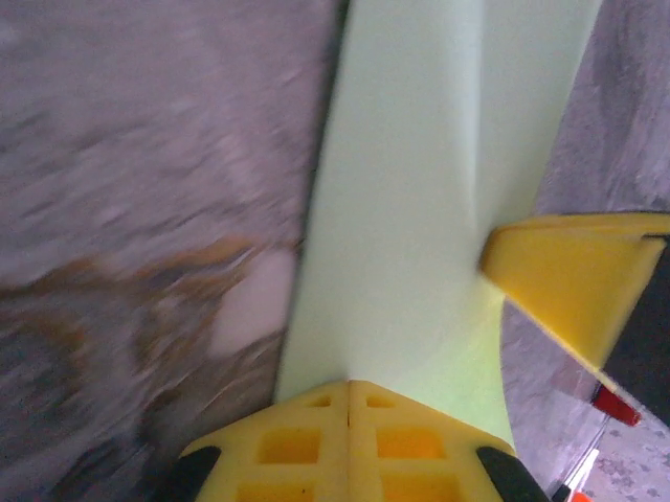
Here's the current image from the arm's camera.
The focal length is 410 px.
Okay, point [109, 49] versus point [329, 295]: which one's closer to the camera? Tell me briefly.
point [109, 49]

how far between the paper near [419, 209] and point [329, 295]
In millimetres, please. No need to be exact. Tell me briefly.
29 mm or so.

The paper near [419, 209] is how far from the camera? In millimetres, please. No need to be exact. Tell me briefly.
I'd say 92 mm.

What is the depth value of point [417, 250]? In millimetres, please. No need to be exact. Tell me briefly.
Point [417, 250] sits about 96 mm away.

Which lies at the greater depth: point [590, 202] or point [604, 345]? Tell me briefly.
Point [590, 202] is further.

